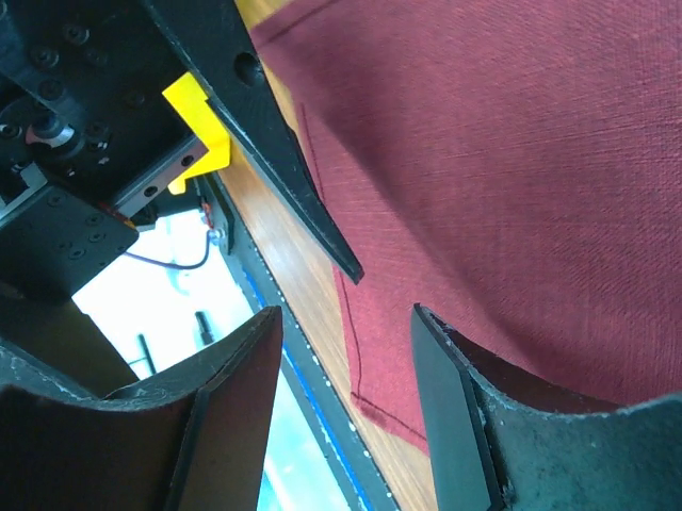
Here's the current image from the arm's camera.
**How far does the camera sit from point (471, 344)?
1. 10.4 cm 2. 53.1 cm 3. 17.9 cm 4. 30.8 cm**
1

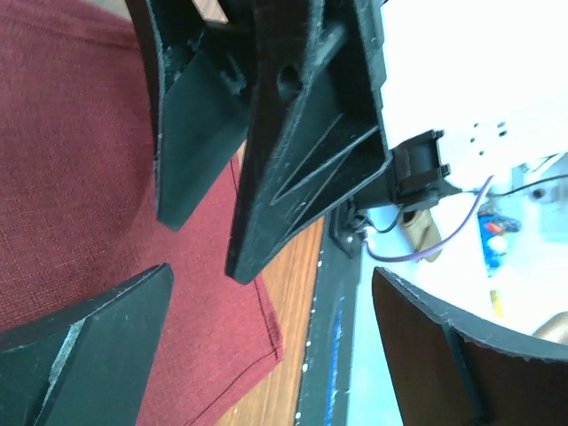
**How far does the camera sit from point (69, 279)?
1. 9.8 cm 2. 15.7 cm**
2

